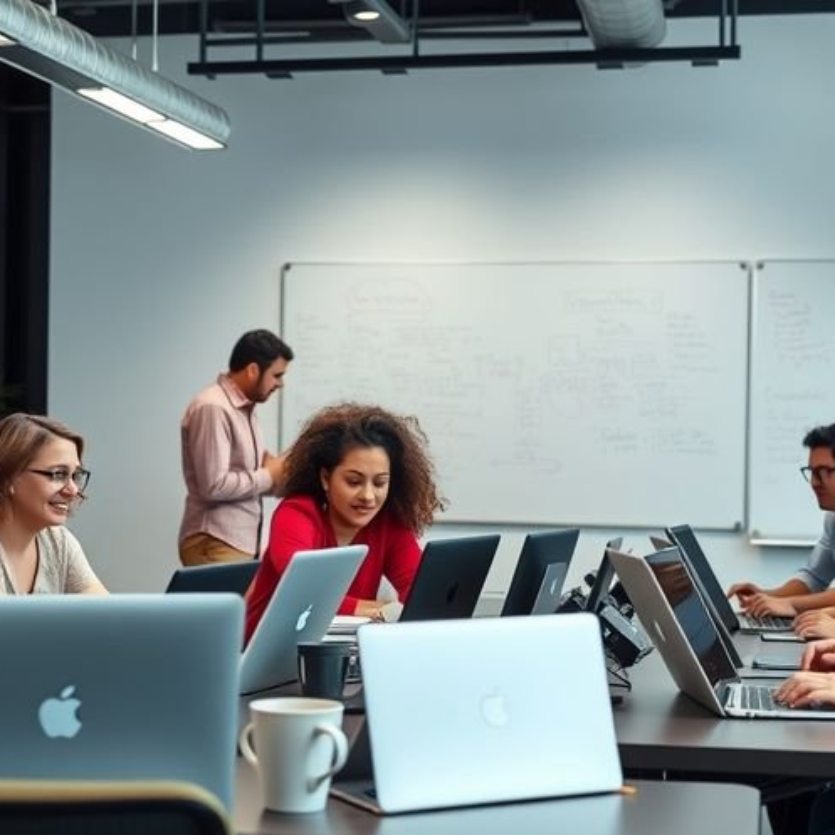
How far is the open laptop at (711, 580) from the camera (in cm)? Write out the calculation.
Edges: (665, 528), (780, 632)
True span ~ 38.8 cm
Apparent span = sqrt((780 - 665)**2 + (632 - 528)**2) = 155 px
Focal length ~ 1730 px
Depth = focal length * true span / apparent span = 1730 * 38.8 / 155 = 433.1 cm
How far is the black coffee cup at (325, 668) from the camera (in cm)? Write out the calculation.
Edges: (325, 641), (325, 699)
True span ~ 9.0 cm
Apparent span = 699 - 641 = 58 px
Depth = focal length * true span / apparent span = 1730 * 9.0 / 58 = 268.4 cm
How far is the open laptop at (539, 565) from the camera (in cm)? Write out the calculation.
Edges: (578, 529), (502, 616)
True span ~ 23.9 cm
Apparent span = sqrt((578 - 502)**2 + (616 - 529)**2) = 116 px
Depth = focal length * true span / apparent span = 1730 * 23.9 / 116 = 356.4 cm
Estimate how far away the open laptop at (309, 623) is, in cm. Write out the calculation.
Edges: (338, 548), (250, 696)
True span ~ 29.8 cm
Apparent span = sqrt((338 - 250)**2 + (696 - 548)**2) = 172 px
Depth = focal length * true span / apparent span = 1730 * 29.8 / 172 = 299.7 cm
